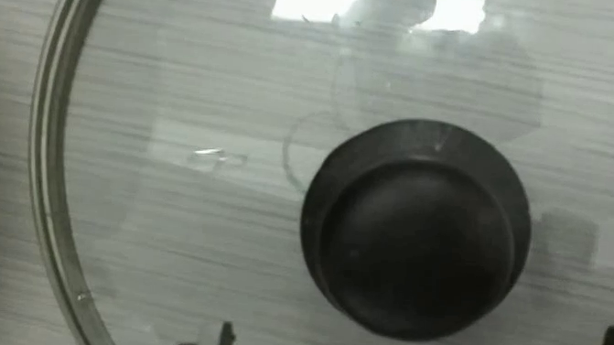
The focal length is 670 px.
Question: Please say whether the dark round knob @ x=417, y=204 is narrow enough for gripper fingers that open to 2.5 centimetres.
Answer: no

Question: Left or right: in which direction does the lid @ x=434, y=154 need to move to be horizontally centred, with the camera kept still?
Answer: left

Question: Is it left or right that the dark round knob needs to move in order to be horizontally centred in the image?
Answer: left

